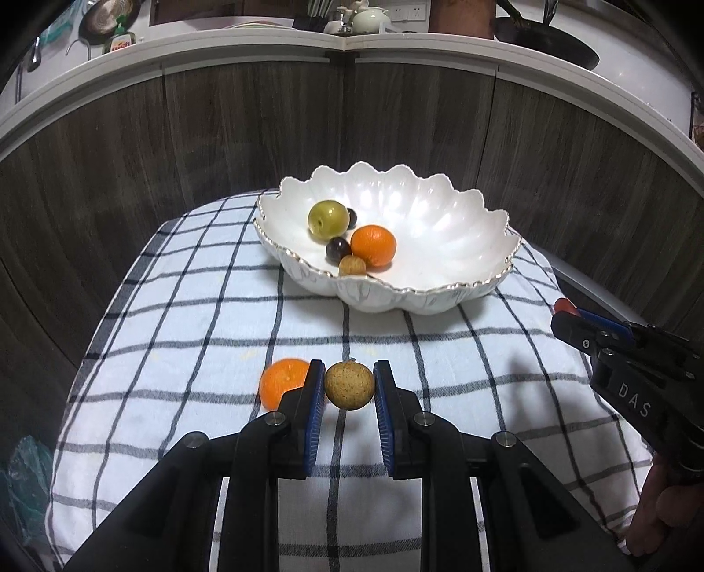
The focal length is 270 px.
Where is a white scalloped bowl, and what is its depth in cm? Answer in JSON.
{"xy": [456, 249], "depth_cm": 31.5}
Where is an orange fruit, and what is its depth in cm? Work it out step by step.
Pixel: (372, 243)
Endpoints: (354, 231), (393, 257)
Apparent size = sqrt((393 - 354)**2 + (257 - 231)**2) = 47 px
Real size ~ 4.7 cm
Distance = focal length * real size / apparent size = 270 * 4.7 / 47 = 27.0 cm
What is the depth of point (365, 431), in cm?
16.7
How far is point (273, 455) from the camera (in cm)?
6.5
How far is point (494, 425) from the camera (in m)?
0.164
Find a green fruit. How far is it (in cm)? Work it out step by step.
Pixel: (328, 217)
Endpoints: (307, 220), (349, 220)
Apparent size = 349 - 307 = 42 px
Real size ~ 4.8 cm
Distance = focal length * real size / apparent size = 270 * 4.8 / 42 = 30.9 cm
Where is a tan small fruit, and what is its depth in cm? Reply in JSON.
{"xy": [348, 380], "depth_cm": 10.5}
